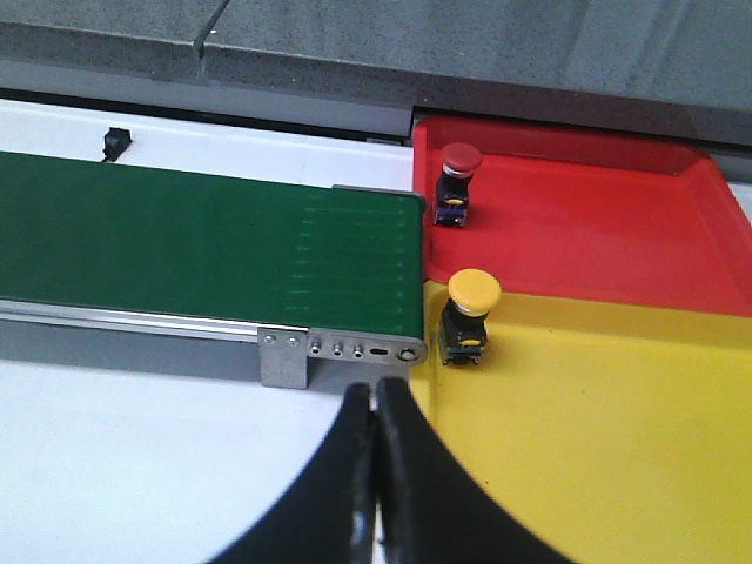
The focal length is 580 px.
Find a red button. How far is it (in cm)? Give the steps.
Location: (463, 158)
Endpoints: (443, 157), (481, 157)
Size in pixels = 481 - 443 = 38 px
Actual size ~ 3.4 cm
Distance from the camera = focal length * actual size / size in pixels = 580 * 3.4 / 38 = 51.9 cm
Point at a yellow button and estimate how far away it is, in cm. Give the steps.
Location: (474, 288)
Endpoints: (459, 271), (490, 308)
Size in pixels = sqrt((490 - 459)**2 + (308 - 271)**2) = 48 px
Actual size ~ 3.5 cm
Distance from the camera = focal length * actual size / size in pixels = 580 * 3.5 / 48 = 42.3 cm
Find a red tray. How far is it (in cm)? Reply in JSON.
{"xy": [581, 214], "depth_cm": 59.2}
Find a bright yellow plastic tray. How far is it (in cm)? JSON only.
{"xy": [599, 420], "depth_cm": 42.9}
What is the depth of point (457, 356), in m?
0.44
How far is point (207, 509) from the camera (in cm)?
36.4
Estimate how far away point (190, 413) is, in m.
0.41
